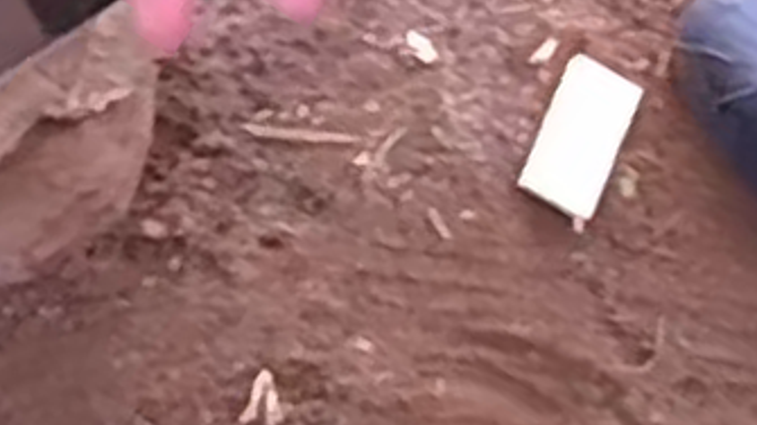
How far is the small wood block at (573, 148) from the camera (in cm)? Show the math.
Edge pixels: (607, 66), (550, 206)
True size ~ 7.4 cm
Apparent size = sqrt((607 - 550)**2 + (206 - 66)**2) = 151 px
Focal length ~ 1510 px
Distance from the camera = focal length * true size / apparent size = 1510 * 7.4 / 151 = 74.0 cm
